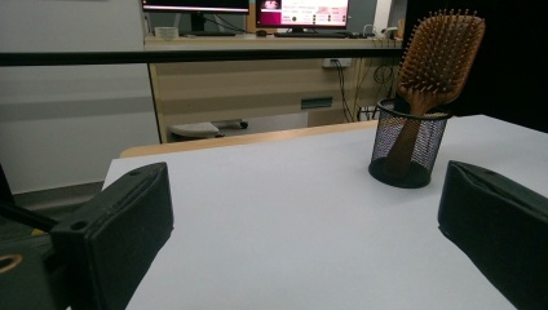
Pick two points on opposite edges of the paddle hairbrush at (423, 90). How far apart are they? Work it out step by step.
Physical size ≈ 6.9 cm
Edges: (398, 81), (451, 101)
Apparent size = √((451 − 398)² + (101 − 81)²) = 57 px
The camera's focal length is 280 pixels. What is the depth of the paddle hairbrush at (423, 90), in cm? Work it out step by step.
Distance from the camera = focal length × physical size ÷ apparent size = 280 × 6.9 ÷ 57 = 33.9 cm
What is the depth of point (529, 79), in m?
0.966
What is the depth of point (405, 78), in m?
0.373
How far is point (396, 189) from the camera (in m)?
0.358
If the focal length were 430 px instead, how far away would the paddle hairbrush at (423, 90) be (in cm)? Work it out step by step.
Distance from the camera = focal length × physical size ÷ apparent size = 430 × 6.9 ÷ 57 = 52.1 cm
